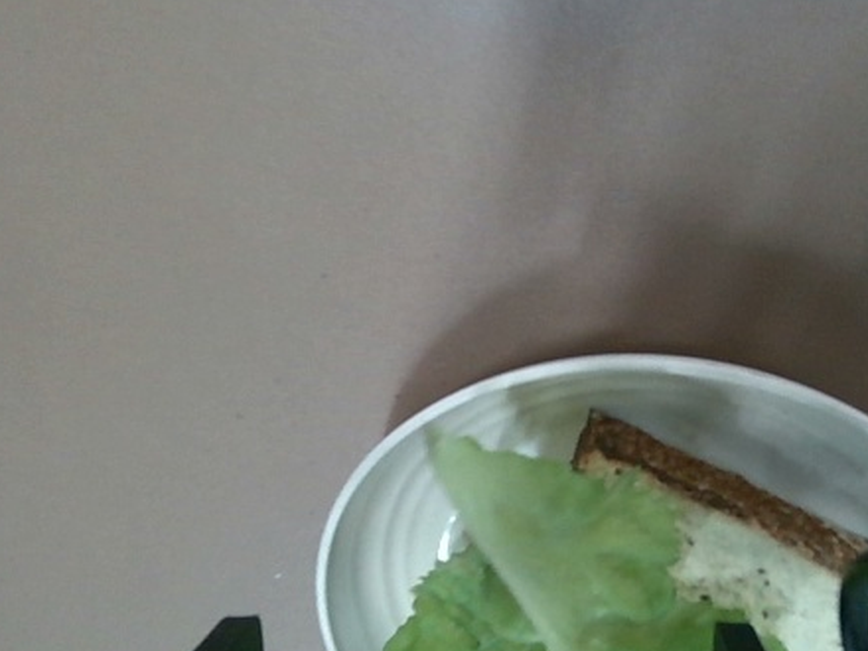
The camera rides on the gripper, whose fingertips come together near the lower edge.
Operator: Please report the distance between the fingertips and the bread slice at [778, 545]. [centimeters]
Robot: 8.2
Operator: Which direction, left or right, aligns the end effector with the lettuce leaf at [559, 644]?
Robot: right
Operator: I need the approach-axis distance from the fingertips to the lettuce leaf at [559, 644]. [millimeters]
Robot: 6
